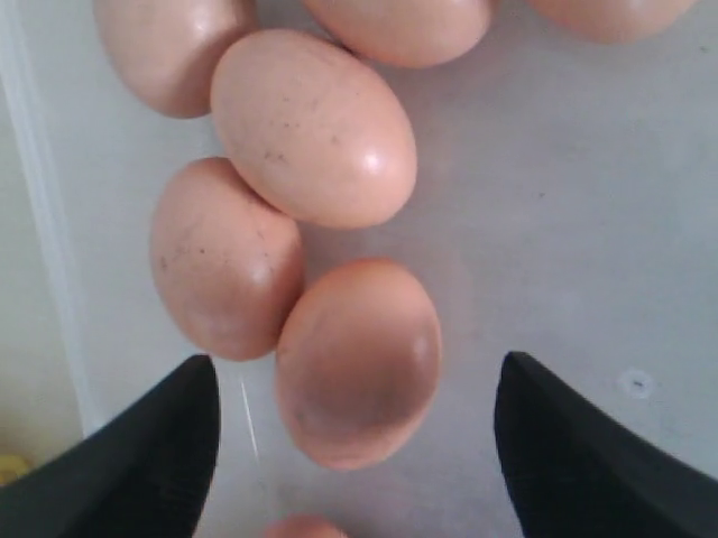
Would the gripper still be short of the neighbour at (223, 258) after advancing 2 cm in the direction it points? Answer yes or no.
Yes
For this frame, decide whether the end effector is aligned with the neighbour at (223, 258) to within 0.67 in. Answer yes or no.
No
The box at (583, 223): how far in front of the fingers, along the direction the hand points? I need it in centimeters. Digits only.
3.8
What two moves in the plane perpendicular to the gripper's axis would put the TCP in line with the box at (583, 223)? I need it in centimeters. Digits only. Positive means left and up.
[-6.1, 2.6]
